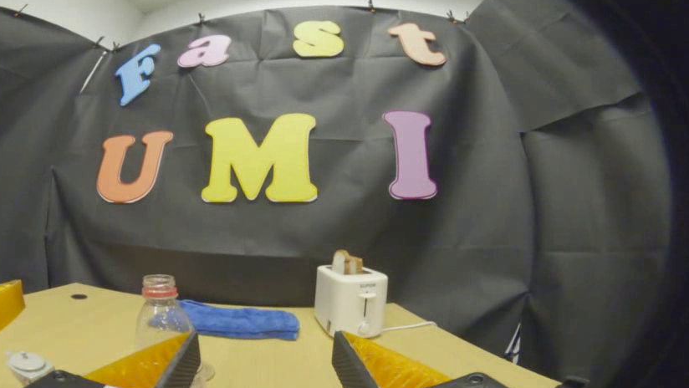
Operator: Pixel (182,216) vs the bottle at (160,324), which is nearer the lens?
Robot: the bottle at (160,324)
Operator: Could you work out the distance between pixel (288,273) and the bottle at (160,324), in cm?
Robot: 56.5 cm
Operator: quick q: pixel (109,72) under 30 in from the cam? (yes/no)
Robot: no
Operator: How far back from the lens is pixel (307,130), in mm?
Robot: 798 mm
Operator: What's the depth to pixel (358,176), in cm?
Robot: 75.2 cm
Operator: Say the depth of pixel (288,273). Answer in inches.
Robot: 27.8 in
